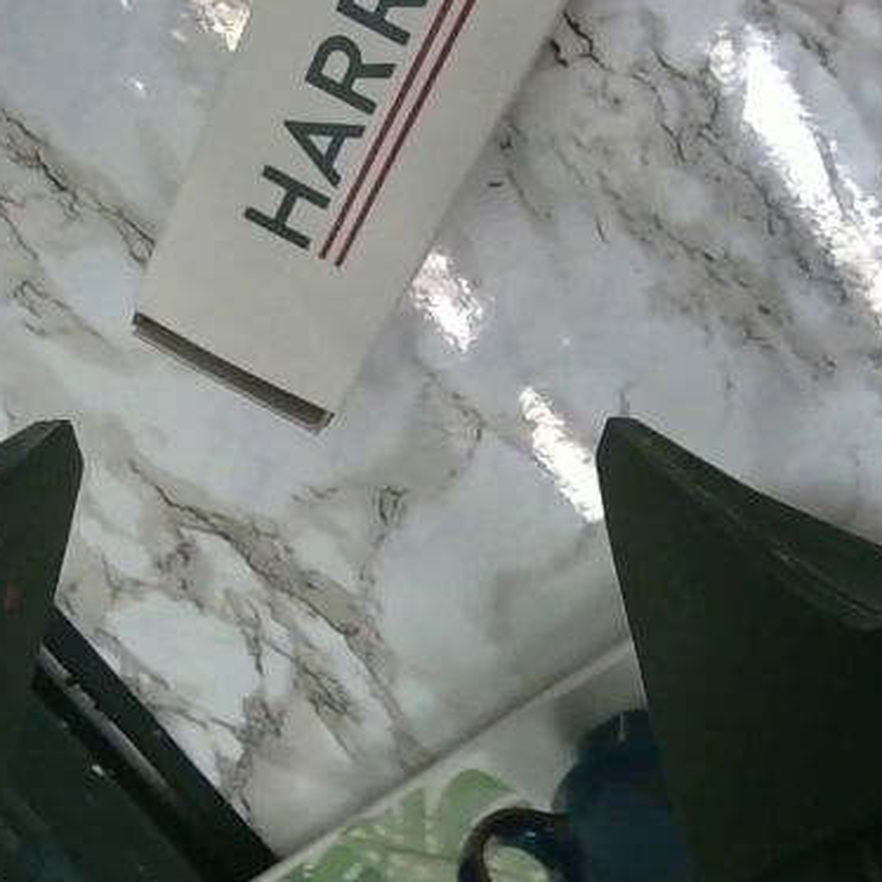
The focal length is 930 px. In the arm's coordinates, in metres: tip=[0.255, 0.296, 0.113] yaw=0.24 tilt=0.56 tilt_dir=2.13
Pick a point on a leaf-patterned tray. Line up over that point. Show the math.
Leaf-patterned tray: pixel (404, 836)
Where the gripper would land: (400, 311)
Gap right in the image ≈ -0.005 m
Gap up in the image ≈ -0.201 m
Image right, in the arm's axes = (cos(yaw), sin(yaw)) = (cos(0.24), sin(0.24)) = (0.971, 0.238)
Image up, in the arm's axes = (-sin(yaw), cos(yaw)) = (-0.238, 0.971)
Move = gap right × image right + gap up × image up = -0.005 × (0.971, 0.238) + (-0.201) × (-0.238, 0.971) = (0.043, -0.196) m
Target = tip + move = (0.255, 0.296) + (0.043, -0.196) = (0.298, 0.100) m
Distance to move = √(0.043² + (-0.196)²) = 0.201 m
Lined up before the move (within 0.02 m)? 0.201 ≥ 0.02, so no
